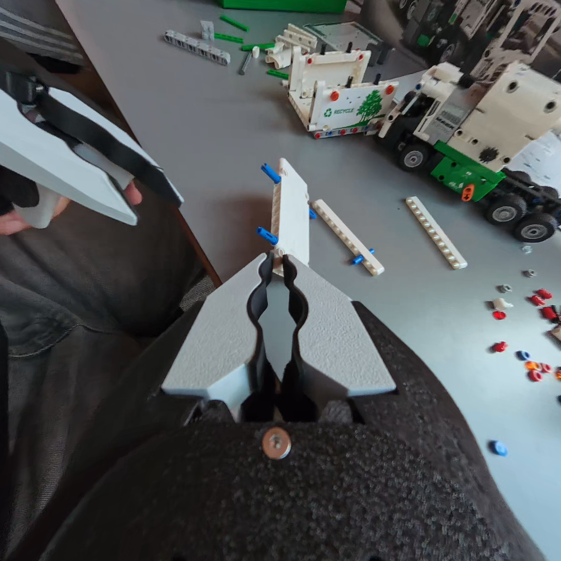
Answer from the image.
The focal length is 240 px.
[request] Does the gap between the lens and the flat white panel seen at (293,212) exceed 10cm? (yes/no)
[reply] yes
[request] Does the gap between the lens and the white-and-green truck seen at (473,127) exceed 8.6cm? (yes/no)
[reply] yes
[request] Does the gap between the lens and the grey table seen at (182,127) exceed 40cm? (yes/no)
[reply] no
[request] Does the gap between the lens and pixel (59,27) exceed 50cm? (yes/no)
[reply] yes
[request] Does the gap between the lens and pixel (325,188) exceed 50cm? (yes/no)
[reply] no
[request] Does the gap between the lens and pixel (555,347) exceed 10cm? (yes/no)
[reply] yes
